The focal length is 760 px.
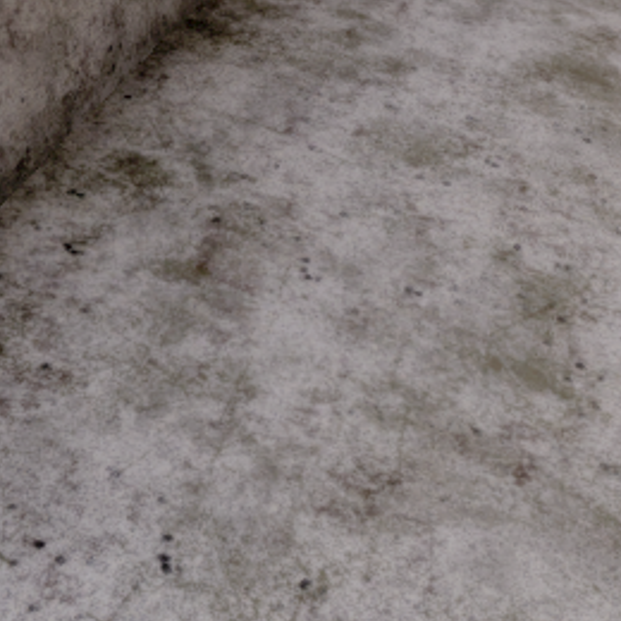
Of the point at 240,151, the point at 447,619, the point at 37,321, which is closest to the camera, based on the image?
the point at 447,619

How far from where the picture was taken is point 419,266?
2.16 metres

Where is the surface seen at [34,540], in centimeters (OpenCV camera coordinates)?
(-54, 45, 161)

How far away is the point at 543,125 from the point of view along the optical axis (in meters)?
2.64

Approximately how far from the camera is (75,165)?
2346 mm

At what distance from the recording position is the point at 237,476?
1720 mm

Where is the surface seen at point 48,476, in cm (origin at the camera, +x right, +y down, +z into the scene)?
(-54, 34, 170)

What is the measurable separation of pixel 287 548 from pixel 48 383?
0.68m

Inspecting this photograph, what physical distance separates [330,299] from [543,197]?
84 centimetres

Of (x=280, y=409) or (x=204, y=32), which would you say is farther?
(x=204, y=32)

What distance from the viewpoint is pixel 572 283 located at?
2.15 m

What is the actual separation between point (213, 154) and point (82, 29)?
53 cm

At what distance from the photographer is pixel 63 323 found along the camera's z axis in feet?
6.44

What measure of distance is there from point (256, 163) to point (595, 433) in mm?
1288

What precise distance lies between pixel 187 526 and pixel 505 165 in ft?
5.05

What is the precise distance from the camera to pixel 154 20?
2.72m

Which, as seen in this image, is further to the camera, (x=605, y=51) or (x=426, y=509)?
(x=605, y=51)

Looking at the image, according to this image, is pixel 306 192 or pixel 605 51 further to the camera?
pixel 605 51

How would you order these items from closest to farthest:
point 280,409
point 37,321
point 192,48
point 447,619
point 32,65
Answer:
point 447,619 < point 280,409 < point 37,321 < point 32,65 < point 192,48

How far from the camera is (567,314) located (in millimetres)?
2072

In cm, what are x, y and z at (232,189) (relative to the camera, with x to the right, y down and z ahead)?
(-22, -37, 232)

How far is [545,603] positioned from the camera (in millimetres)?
1567

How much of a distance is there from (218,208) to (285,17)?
3.76 ft
